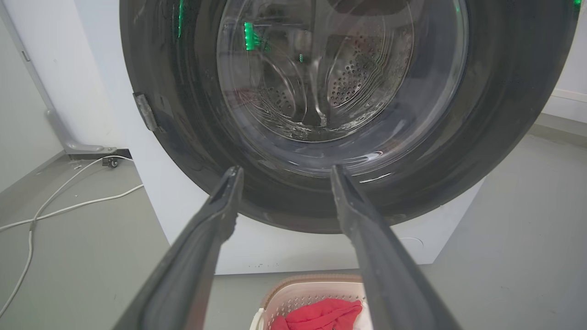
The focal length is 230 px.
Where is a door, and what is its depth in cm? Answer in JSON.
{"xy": [504, 114], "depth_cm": 28.2}
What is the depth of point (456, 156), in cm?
32.4
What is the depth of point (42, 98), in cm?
83.4
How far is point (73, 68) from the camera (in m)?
0.796
